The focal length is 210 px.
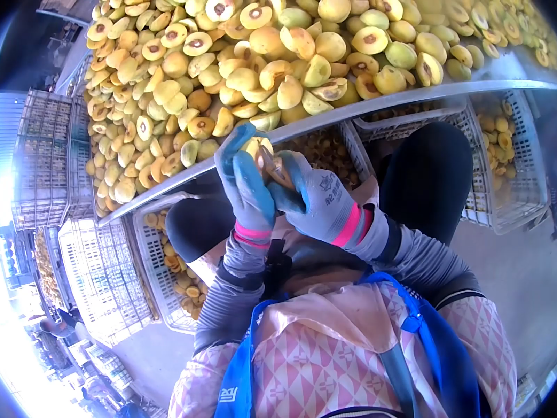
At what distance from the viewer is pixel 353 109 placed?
12.18 inches

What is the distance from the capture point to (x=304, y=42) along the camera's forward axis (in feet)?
0.852

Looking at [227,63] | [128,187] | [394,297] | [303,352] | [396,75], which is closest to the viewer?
[303,352]

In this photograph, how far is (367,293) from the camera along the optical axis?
0.791 feet

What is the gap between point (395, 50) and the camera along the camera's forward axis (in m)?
0.246

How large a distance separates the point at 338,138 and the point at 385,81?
0.423 m

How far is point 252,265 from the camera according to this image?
0.299 m

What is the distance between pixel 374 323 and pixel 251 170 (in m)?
0.220

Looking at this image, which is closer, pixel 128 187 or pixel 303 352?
pixel 303 352

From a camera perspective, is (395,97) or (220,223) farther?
(220,223)

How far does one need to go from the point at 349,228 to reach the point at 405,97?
248 mm

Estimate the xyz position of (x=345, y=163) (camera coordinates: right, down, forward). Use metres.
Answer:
(0.240, -0.163, 0.729)

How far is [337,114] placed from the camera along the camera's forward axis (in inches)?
12.45

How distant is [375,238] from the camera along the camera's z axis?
0.790 ft

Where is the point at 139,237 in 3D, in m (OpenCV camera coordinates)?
(-0.575, 0.119, 0.744)

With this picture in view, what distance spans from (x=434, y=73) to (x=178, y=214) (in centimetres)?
55.1

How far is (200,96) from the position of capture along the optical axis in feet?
1.380

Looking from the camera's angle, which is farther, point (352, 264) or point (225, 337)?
point (352, 264)

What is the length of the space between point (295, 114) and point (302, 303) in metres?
0.316

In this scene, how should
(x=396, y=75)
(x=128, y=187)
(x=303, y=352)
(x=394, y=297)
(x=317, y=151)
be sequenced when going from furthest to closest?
(x=317, y=151) > (x=128, y=187) > (x=396, y=75) > (x=394, y=297) > (x=303, y=352)

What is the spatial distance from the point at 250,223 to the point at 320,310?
5.48 inches

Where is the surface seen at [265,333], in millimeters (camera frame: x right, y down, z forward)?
(-15, 146, 221)

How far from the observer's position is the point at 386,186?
36.7 centimetres
